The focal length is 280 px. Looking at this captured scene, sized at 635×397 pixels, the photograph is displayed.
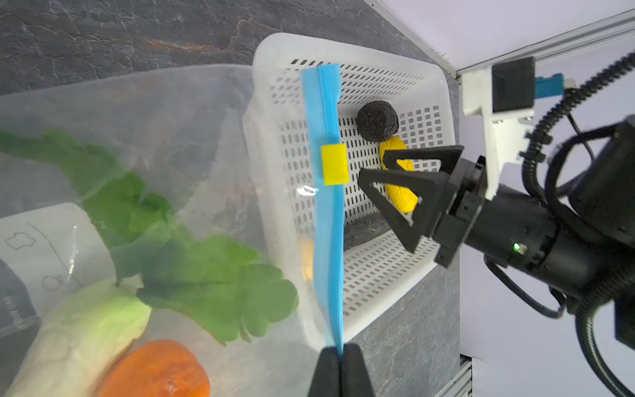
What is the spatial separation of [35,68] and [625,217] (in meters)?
0.406

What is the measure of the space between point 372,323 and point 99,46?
46.6 centimetres

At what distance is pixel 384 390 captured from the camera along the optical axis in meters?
0.480

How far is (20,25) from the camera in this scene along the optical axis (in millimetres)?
215

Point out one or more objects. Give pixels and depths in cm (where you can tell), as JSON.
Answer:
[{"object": "green-leafed radish", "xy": [205, 277]}, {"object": "light-blue zipper", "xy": [330, 232], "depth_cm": 9.6}]

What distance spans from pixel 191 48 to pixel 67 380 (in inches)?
10.42

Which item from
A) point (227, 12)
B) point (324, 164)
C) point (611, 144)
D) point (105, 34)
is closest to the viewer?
point (324, 164)

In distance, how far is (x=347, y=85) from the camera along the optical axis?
0.351m

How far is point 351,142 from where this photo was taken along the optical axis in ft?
1.428

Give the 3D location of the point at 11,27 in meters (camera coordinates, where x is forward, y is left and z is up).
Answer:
(0.212, 0.211, 0.111)

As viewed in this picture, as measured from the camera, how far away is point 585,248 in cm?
19.0

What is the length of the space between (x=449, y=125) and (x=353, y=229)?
0.219m

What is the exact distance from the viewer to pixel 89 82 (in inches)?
9.35

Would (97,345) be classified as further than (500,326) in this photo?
No

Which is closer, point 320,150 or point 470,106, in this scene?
point 320,150

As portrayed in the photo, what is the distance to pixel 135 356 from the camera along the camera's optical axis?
0.181 metres

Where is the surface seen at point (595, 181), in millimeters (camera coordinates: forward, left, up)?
(173, -180, 10)

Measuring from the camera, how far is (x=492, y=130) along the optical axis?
0.627 feet
